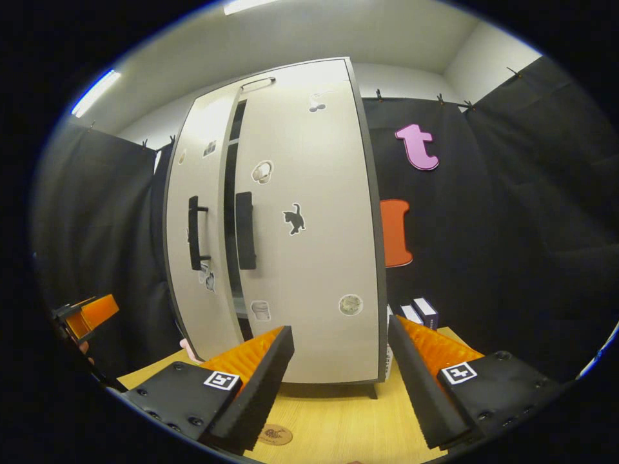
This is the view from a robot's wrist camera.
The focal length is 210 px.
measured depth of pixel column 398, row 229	781 millimeters.
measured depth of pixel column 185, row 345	555 millimeters.
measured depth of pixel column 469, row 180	726 millimeters.
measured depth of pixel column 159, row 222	1061 millimeters.
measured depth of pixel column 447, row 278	732 millimeters.
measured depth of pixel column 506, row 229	622 millimeters.
